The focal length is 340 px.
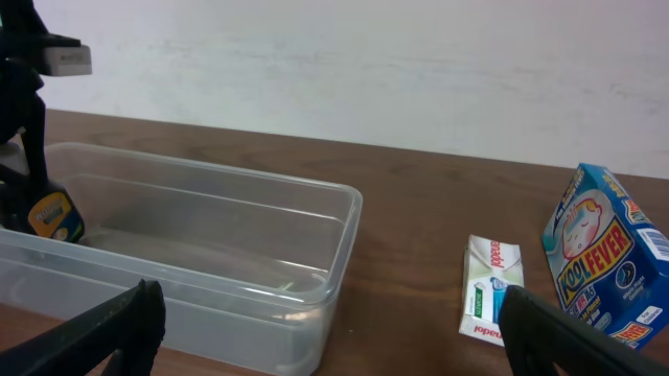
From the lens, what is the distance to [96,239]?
36.2 centimetres

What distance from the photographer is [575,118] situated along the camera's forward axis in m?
0.537

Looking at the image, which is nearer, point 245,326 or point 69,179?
point 245,326

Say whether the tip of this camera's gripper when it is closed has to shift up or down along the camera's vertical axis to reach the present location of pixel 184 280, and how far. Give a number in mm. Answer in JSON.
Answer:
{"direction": "down", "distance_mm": 23}

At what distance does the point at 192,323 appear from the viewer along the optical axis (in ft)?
0.773

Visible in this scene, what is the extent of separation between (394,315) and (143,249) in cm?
26.4

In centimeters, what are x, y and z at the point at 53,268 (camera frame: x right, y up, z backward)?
(-19.9, -5.9, -24.1)

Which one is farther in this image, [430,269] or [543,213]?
[543,213]

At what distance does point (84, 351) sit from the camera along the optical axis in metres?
0.066

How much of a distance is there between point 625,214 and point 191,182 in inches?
14.85

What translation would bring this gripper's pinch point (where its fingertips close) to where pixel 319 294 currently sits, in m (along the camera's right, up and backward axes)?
(-0.007, -0.029, -0.106)

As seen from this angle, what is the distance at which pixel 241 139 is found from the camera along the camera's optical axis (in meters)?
0.614

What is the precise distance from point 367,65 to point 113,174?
0.398 meters

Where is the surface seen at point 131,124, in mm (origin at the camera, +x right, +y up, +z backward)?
(-387, 119, -651)

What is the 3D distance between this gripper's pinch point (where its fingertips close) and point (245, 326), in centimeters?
15.0

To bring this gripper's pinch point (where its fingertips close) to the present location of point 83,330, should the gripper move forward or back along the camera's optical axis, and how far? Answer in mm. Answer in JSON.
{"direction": "back", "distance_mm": 29}

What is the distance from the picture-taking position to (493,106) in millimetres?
551

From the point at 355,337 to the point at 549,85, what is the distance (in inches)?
19.20

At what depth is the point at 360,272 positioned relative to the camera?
0.344m

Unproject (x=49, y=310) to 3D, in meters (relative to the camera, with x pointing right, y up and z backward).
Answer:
(-0.231, -0.102, -0.276)

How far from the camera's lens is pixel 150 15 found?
57.9 cm

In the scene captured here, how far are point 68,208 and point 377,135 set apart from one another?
45.8 centimetres

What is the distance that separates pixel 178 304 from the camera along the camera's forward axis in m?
0.222

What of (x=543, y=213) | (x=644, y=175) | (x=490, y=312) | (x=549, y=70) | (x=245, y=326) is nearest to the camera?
(x=245, y=326)

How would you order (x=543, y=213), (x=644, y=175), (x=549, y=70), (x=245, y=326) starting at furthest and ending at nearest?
(x=644, y=175) → (x=549, y=70) → (x=543, y=213) → (x=245, y=326)

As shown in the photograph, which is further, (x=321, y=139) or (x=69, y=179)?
(x=321, y=139)

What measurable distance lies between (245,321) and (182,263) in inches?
6.20
